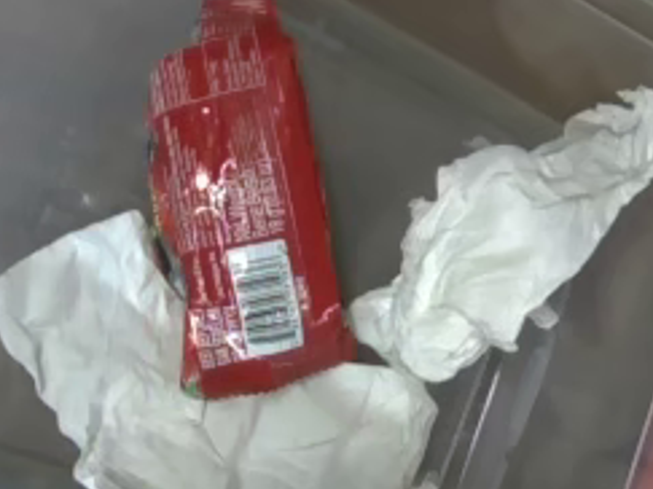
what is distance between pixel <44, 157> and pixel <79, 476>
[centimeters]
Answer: 9.9cm.
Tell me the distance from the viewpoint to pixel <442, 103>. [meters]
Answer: 0.313m.
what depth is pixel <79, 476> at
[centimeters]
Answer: 23.4cm.
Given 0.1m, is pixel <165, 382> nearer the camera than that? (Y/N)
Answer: N.
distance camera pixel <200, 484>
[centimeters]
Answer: 24.3cm.
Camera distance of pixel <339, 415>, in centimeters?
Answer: 26.8cm.
